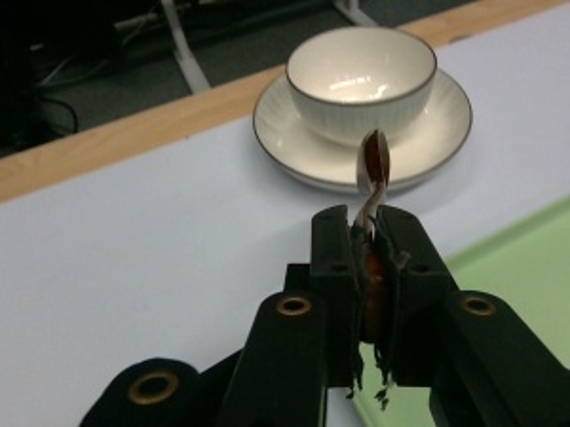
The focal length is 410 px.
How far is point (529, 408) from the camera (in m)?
0.051
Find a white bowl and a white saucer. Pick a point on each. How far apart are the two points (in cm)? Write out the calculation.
White bowl: pixel (360, 69), depth ≈ 35.3 cm
White saucer: pixel (318, 160), depth ≈ 33.8 cm
Difference in the image plane ≈ 8.9 cm
Depth difference = 35.3 - 33.8 = 1.5 cm
Distance = √(difference in the image plane² + depth difference²) = √(8.9² + 1.5²) = 9.0 cm
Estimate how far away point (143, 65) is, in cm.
166.5
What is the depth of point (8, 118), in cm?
123.3
